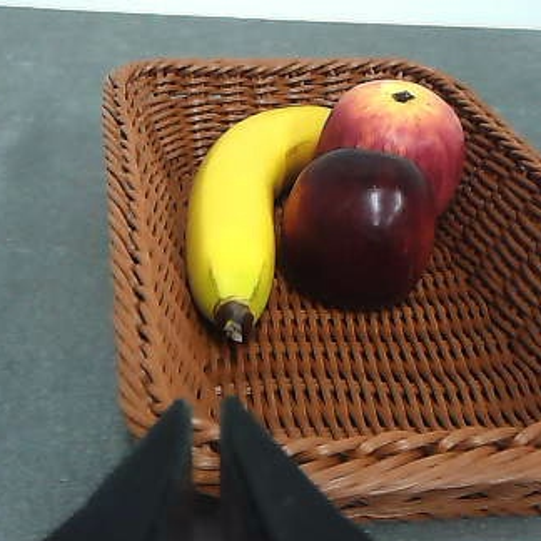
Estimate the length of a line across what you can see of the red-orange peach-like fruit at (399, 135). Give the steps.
Real size ≈ 6.4 cm
Edge pixels: (338, 102), (461, 169)
Apparent size = √((461 - 338)² + (169 - 102)²) = 140 px
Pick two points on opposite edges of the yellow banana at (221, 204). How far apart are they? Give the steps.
Real size ≈ 4.1 cm
Edge pixels: (189, 194), (273, 222)
Apparent size = √((273 - 189)² + (222 - 194)²) = 89 px
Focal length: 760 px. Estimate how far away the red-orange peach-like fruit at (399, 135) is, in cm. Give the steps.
Distance = focal length × real size / apparent size = 760 × 6.4 / 140 = 34.7 cm
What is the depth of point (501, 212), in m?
0.339
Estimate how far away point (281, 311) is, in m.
0.320
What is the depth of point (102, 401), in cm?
28.3
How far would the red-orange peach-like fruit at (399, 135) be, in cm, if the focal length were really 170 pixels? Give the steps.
Distance = focal length × real size / apparent size = 170 × 6.4 / 140 = 7.8 cm
